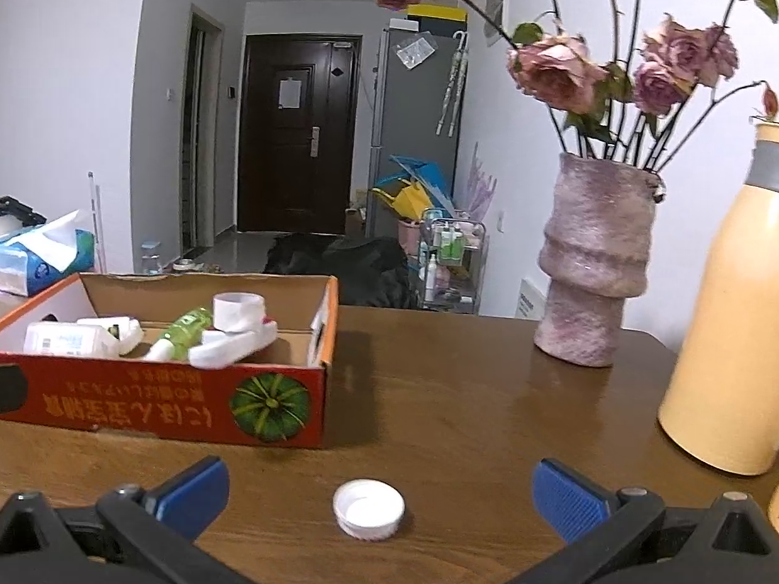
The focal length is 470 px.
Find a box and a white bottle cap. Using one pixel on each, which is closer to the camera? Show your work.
Box: pixel (155, 401), depth: about 31.7 cm
White bottle cap: pixel (369, 508), depth: about 27.5 cm
Comparison: 27.5 < 31.7
Closer to the camera: white bottle cap
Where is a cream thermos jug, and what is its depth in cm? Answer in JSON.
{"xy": [750, 300], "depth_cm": 29.7}
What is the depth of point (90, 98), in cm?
211.3
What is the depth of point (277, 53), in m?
3.926
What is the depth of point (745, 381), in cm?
31.0
